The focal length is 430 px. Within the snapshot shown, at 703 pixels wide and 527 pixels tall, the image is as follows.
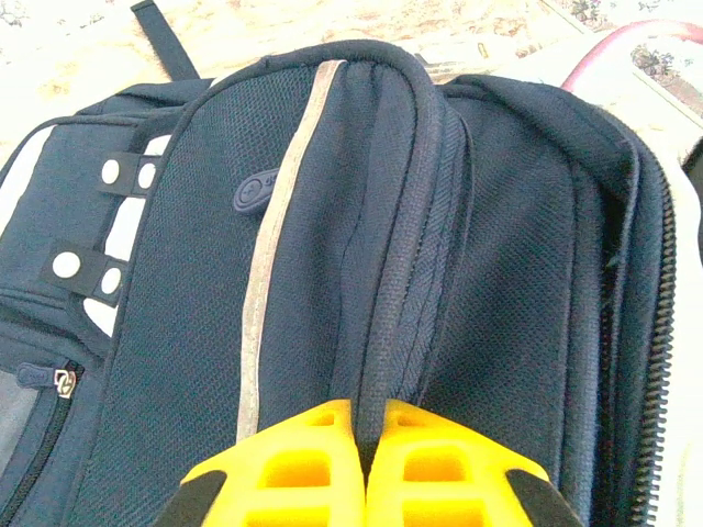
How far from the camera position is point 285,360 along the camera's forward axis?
0.391 ft

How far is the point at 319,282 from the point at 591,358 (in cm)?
6.9

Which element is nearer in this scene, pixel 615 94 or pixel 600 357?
pixel 600 357

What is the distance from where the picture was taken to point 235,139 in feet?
0.493

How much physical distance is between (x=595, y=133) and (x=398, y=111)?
0.050m

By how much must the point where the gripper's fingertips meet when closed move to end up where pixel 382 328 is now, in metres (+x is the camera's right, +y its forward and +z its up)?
(0.004, -0.010, 0.023)

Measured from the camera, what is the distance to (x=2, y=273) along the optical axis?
0.759 feet

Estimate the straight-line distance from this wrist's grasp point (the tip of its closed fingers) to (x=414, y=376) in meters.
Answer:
0.016

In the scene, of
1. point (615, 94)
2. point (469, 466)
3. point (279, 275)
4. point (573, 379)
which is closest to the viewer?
point (469, 466)

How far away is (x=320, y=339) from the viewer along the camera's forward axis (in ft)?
0.380

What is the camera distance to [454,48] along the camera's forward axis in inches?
18.43

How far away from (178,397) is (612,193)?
5.40 inches

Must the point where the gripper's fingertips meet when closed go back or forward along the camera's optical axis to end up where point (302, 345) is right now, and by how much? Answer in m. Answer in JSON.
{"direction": "forward", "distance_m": 0.025}

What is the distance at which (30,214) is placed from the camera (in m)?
0.241

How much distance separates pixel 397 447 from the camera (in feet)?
0.230

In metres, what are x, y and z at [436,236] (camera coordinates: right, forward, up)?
(0.018, 0.096, 0.006)

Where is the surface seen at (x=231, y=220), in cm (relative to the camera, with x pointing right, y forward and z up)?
(-4.3, 14.6, 1.5)

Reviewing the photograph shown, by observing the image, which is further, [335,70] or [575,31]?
[575,31]

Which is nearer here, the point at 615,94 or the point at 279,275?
the point at 279,275

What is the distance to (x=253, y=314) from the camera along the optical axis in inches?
4.99

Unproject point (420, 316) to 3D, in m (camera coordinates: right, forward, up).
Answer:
(0.014, 0.096, -0.012)

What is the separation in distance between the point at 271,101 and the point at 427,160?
0.076m

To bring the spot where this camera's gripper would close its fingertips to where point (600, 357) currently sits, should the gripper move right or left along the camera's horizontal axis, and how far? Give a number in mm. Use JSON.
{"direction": "right", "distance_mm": 53}

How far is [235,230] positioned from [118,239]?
4.32 inches

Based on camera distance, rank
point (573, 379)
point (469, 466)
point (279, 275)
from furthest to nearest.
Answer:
point (279, 275) → point (573, 379) → point (469, 466)

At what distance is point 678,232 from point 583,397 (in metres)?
0.042

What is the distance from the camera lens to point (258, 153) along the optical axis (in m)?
0.145
